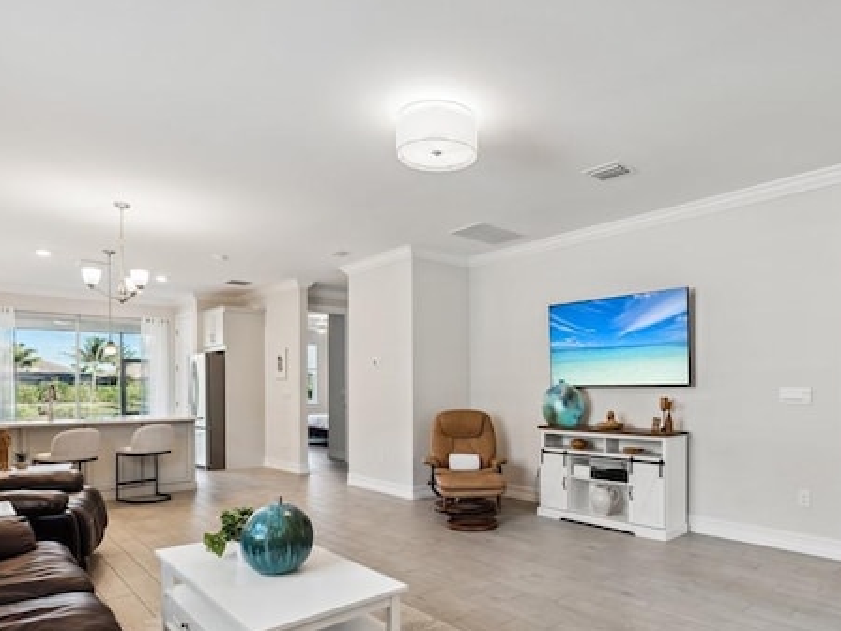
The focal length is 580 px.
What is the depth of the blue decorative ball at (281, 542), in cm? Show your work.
Edge pixels: (280, 498), (279, 575)
Physical span ≈ 31.4 cm
Span in pixels = sqrt((280 - 279)^2 + (575 - 498)^2) = 77 px
Depth = focal length * physical span / span in pixels = 580 * 31.4 / 77 = 236.5 cm
